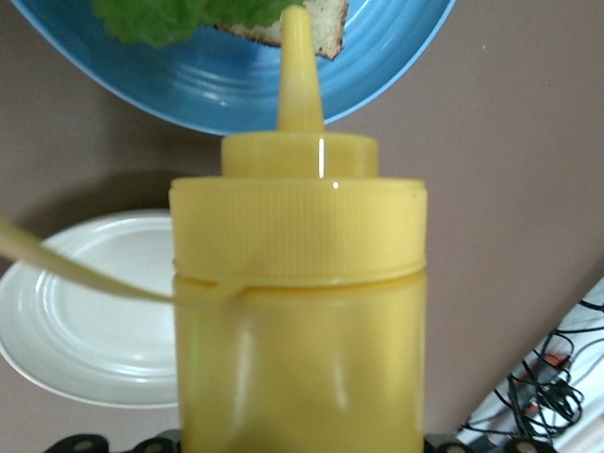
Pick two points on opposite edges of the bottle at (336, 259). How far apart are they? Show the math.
Real size ~ 5.2 cm
Edges: (174, 259), (425, 259)
Size in the image = 425 - 174 = 251 px
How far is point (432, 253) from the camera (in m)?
0.36
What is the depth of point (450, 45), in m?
0.24
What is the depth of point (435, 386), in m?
0.54
